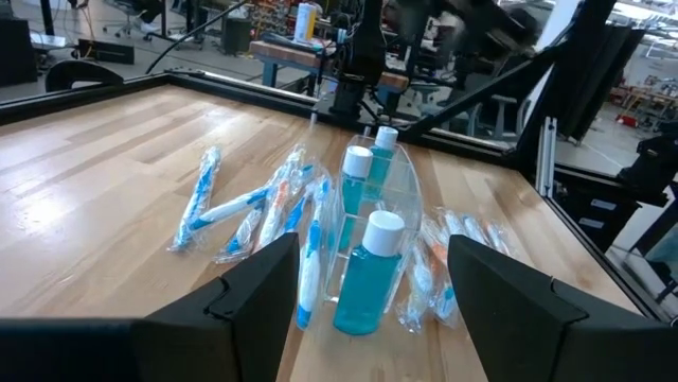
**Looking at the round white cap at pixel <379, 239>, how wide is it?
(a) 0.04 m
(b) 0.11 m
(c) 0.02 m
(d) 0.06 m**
c

